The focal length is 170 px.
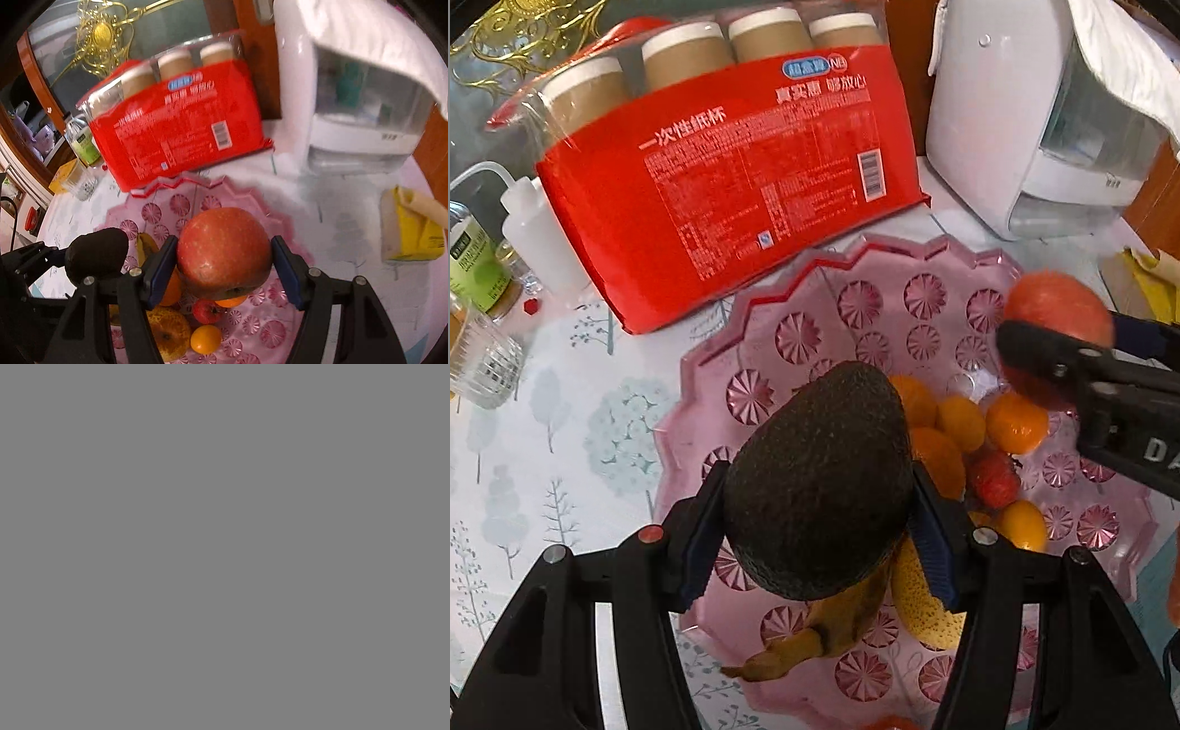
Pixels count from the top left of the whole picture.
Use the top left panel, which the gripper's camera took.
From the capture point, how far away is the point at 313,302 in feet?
0.176

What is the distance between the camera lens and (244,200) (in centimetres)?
17.7

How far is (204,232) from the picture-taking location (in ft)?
0.311

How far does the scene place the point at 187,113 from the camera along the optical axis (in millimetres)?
219

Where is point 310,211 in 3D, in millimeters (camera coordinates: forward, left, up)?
(216, -120, -27)

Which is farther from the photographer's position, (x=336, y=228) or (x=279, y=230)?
(x=336, y=228)

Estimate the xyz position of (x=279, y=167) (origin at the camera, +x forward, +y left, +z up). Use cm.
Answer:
(27.0, -9.0, 4.2)

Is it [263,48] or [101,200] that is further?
[101,200]

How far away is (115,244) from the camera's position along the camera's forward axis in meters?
0.127

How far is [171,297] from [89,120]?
0.296 metres

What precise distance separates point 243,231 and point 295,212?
0.506 ft

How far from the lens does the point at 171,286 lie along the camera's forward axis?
0.149m

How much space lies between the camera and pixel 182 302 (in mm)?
175

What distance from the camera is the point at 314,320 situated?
0.044m

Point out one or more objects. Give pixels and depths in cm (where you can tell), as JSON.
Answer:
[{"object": "bowl", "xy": [173, 204], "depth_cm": 21.4}, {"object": "avocado", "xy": [96, 252], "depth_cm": 10.8}, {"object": "red apple", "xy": [224, 252], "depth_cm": 8.6}, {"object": "yellow packet", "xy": [411, 231]}, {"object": "larger orange", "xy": [167, 336]}]

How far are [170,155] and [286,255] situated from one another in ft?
0.722

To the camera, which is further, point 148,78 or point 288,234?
point 148,78

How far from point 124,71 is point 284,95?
26.5 cm
